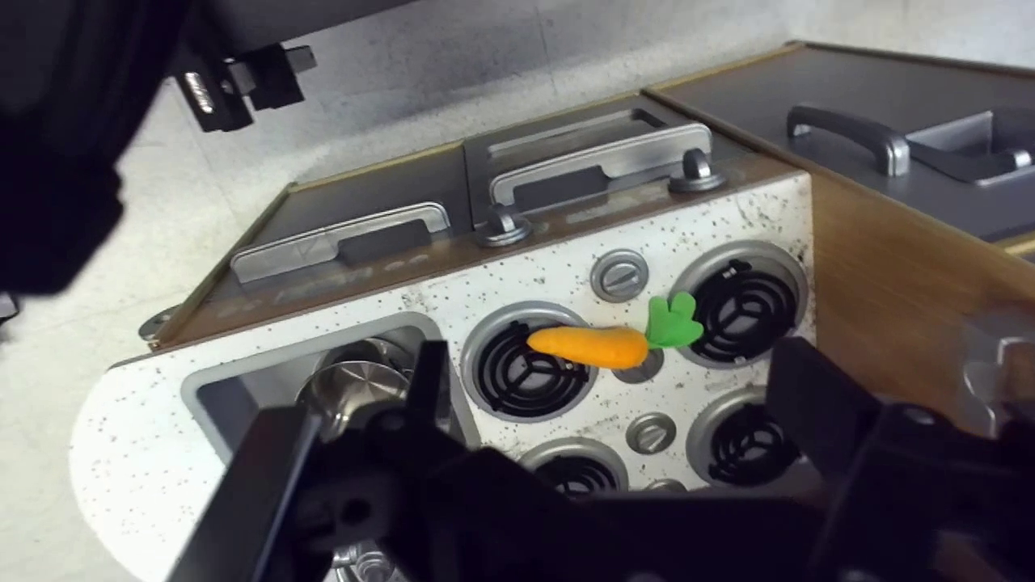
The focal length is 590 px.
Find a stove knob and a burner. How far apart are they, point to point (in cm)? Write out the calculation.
Stove knob: at (699, 180), depth: about 54.2 cm
Burner: at (530, 382), depth: about 58.6 cm
Gap in the image plane: about 24.5 cm
Depth gap = 58.6 - 54.2 = 4.4 cm
Distance = sqrt(gap in the image plane^2 + depth gap^2) = sqrt(24.5^2 + 4.4^2) = 24.9 cm
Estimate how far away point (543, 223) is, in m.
0.58
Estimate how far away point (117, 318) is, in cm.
118.4
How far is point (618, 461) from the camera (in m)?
0.64
